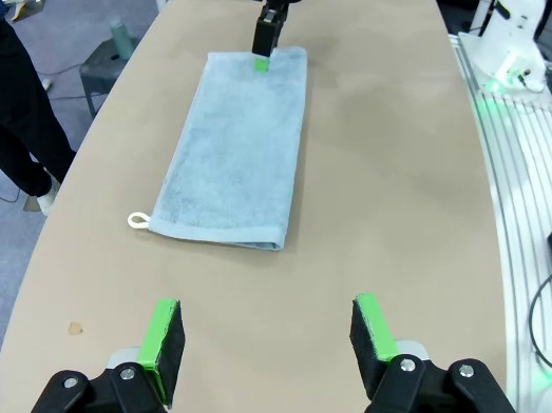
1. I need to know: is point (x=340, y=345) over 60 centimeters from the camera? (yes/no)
No
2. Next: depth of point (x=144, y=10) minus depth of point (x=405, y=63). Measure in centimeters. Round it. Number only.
171
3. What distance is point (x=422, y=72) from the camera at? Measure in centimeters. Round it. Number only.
60
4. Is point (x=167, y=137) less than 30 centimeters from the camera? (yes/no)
No
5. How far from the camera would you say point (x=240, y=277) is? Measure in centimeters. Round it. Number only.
42
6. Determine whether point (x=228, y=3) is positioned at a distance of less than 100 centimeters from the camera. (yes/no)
Yes
